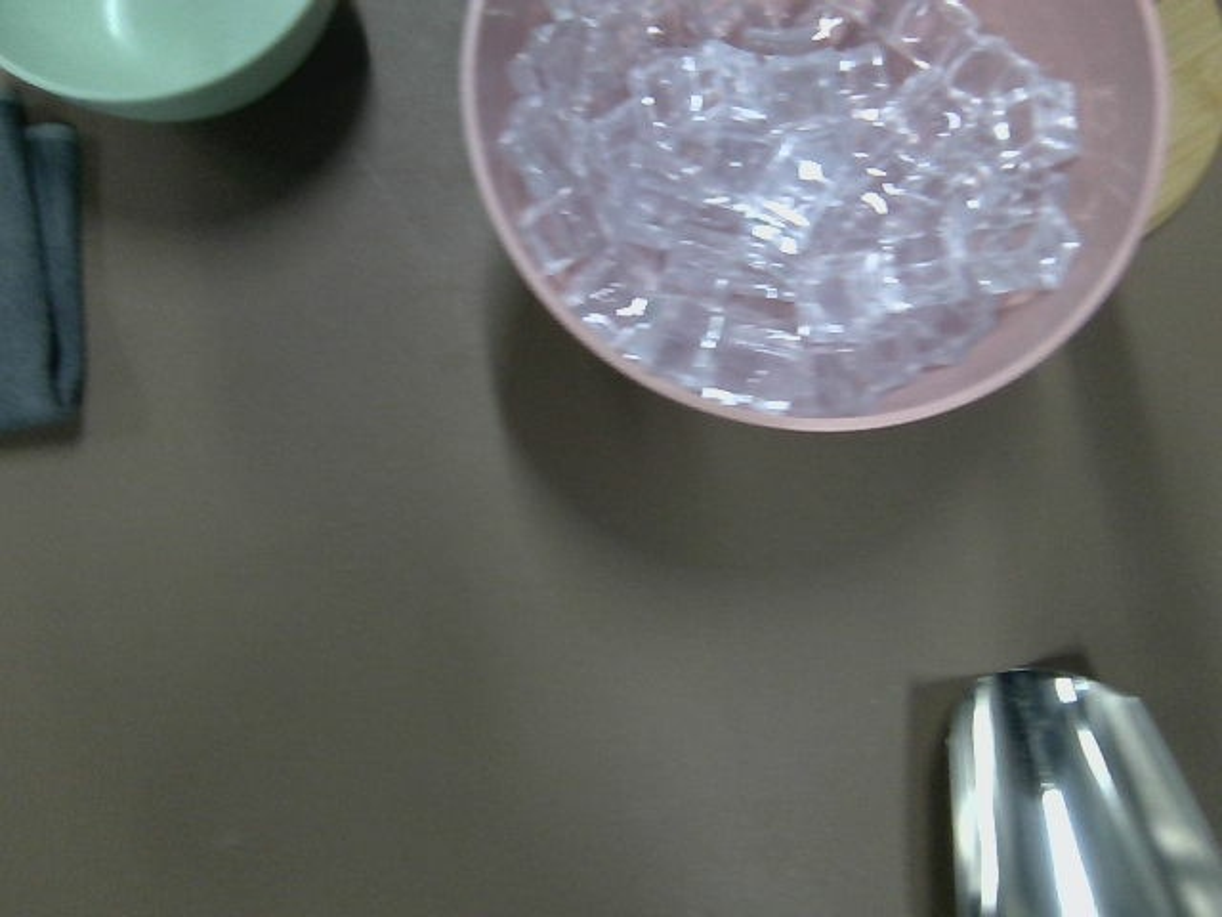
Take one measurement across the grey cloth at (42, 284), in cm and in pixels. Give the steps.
Actual size: about 11.3 cm
Opposite edges: (42, 125), (42, 425)
Size in the image = 425 - 125 = 300 px
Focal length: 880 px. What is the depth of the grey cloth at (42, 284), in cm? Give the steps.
Distance = focal length * actual size / size in the image = 880 * 11.3 / 300 = 33.1 cm
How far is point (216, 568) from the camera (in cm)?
32.3
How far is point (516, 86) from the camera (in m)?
0.276
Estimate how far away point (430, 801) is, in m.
0.317
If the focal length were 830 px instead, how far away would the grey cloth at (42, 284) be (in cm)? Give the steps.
Distance = focal length * actual size / size in the image = 830 * 11.3 / 300 = 31.3 cm
